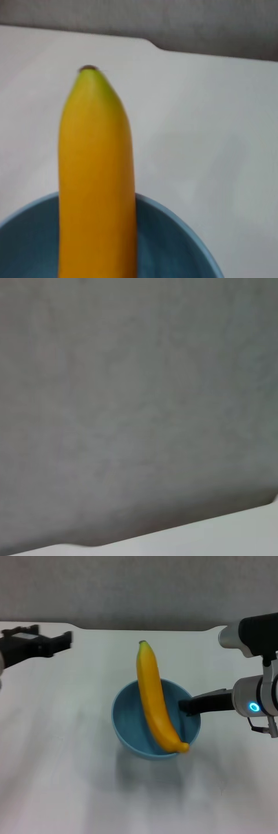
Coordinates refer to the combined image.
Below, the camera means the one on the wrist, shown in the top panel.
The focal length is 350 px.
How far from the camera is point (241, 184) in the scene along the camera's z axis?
326mm

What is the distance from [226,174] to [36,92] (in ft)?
1.025

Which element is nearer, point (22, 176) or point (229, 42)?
point (22, 176)

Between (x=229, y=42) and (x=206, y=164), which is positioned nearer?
(x=206, y=164)

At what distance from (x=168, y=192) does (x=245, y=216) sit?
0.243ft

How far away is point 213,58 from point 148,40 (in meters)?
0.126

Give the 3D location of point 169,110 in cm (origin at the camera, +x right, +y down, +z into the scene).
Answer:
(3.6, -3.4, 42.0)

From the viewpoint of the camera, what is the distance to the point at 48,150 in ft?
1.385

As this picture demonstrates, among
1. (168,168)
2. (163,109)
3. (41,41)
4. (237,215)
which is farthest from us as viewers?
(41,41)

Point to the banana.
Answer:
(97,173)

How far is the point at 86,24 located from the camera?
0.598 metres

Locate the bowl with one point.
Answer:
(179, 243)

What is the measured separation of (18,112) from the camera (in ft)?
1.614

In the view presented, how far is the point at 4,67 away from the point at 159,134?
1.104 feet

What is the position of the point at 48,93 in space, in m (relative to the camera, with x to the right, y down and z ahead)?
(-0.131, -0.067, 0.509)

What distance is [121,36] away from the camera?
56.9 centimetres

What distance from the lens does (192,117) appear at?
0.401 m

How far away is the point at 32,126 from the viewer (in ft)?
1.514

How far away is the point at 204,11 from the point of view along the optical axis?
47.0cm
